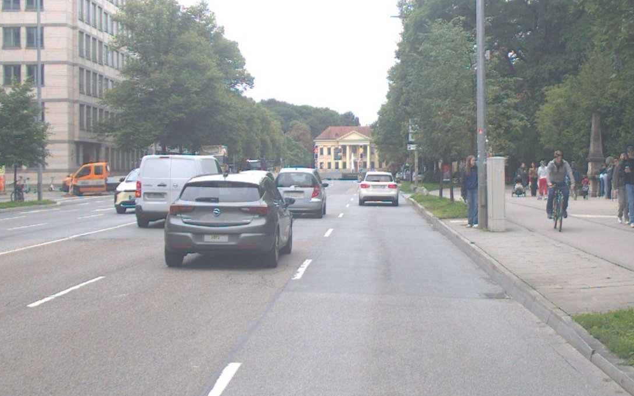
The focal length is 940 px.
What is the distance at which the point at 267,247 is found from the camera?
14.3 meters

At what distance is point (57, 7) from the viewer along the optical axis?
80272 mm

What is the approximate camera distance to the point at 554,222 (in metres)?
22.1

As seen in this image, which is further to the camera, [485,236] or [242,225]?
[485,236]

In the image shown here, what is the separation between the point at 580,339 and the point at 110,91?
73.7 m

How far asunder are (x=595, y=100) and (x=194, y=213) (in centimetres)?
3725

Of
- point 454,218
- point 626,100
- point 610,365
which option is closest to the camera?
point 610,365

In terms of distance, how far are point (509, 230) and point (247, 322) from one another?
12003 millimetres

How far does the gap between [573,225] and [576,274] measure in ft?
28.7

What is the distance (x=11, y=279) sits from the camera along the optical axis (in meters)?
13.1

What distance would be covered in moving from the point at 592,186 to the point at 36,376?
142ft

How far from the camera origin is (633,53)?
782cm

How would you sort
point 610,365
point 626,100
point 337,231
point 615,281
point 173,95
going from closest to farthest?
point 610,365
point 615,281
point 337,231
point 626,100
point 173,95

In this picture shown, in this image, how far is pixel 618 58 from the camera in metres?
7.87

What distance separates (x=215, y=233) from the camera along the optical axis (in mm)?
14052

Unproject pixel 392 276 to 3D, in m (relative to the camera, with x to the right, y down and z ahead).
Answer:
(1.11, 1.10, 13.74)

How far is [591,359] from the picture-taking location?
784cm

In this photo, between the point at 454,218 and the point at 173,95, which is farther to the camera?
the point at 173,95

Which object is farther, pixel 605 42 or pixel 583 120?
pixel 583 120

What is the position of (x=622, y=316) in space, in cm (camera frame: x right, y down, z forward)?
(292, 108, 879)

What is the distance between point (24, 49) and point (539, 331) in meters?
77.2

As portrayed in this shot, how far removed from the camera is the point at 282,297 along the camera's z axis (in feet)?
37.2

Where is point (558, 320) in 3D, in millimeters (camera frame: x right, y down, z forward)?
(2542, 1240, 9764)
